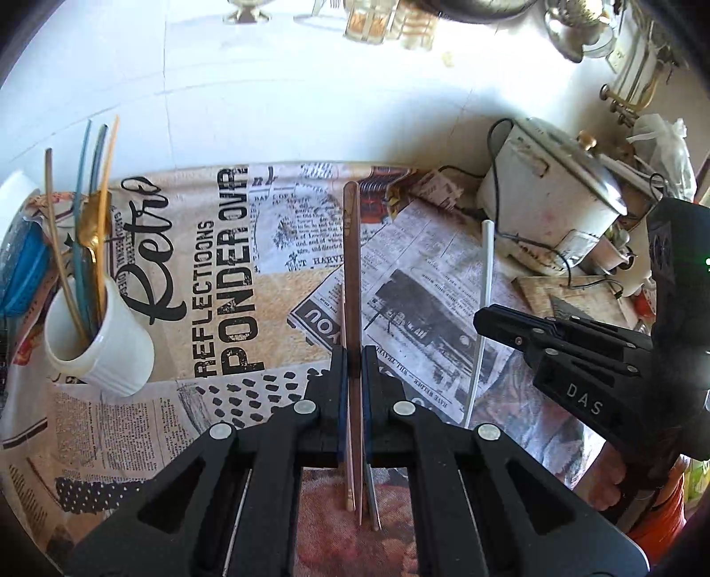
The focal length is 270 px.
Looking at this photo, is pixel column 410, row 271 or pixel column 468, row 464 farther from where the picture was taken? pixel column 410, row 271
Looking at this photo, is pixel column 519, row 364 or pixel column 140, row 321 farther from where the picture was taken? pixel column 519, row 364
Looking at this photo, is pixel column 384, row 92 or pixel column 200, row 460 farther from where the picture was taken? pixel column 384, row 92
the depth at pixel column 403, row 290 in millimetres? 327
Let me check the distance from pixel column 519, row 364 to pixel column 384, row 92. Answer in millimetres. 415
